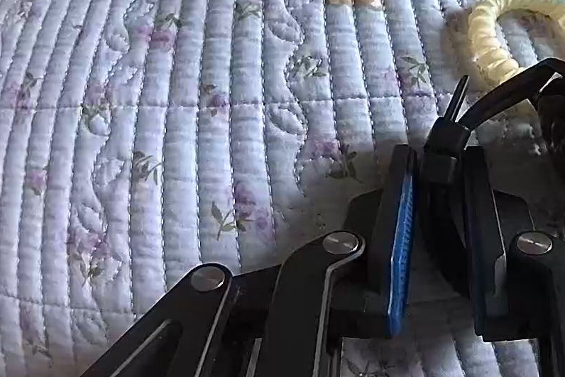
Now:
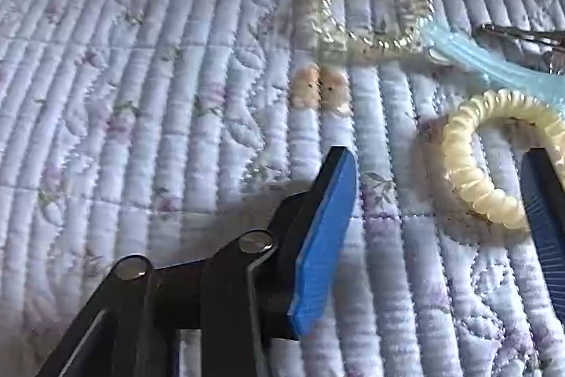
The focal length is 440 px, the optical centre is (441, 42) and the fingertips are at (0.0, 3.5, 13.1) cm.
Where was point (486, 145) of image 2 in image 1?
[507, 33]
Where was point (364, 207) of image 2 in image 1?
[402, 87]
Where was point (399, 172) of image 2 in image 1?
[431, 56]
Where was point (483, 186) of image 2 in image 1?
[508, 64]
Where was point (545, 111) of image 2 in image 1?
[558, 4]
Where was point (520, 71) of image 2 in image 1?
out of view
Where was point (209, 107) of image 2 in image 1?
[250, 10]
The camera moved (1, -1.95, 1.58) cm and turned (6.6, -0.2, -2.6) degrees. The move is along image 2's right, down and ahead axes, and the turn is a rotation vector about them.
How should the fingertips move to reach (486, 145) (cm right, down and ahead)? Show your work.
Match in image 1: (507, 33)
Lens distortion: small
Without the rotation = (507, 33) rotated by (-6.6, 0.2, 2.6) degrees = (508, 87)
Shift in y = 87 - 145 = -58 px
Pixels from centre = 87 - 42 = 45 px
Depth = (focal length · move down - pixels from centre · move ahead) / shift = (440 · (-1.95) - 45 · 1.58) / (-58) = (-858 - 71.1) / (-58) = -929.1 / (-58) = 16.0 cm
Right of the camera = (x - centre x) · depth / focal length = (486 - 441) · 16.0 / 440 = 1.6 cm
Down from the camera = (y - centre y) · depth / focal length = (145 - 42) · 16.0 / 440 = 3.7 cm
From the fingertips = (right, down, depth) - fingertips = (1.6, 3.7, 16.0) - (0.0, 3.5, 13.1) = (1.6, 0.2, 2.9) cm
Between the fingers? no
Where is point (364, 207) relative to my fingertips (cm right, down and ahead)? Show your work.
Match in image 1: (402, 87)
Lens distortion: too large to triangulate
Depth by eye ≈ 12.6 cm
Right of the camera ≈ -2.3 cm
Down from the camera ≈ 5.0 cm
From the fingertips = (right, down, depth) - fingertips = (-2.3, 5.0, 12.6) - (0.0, 3.5, 13.1) = (-2.3, 1.5, -0.5) cm
Between the fingers? maybe
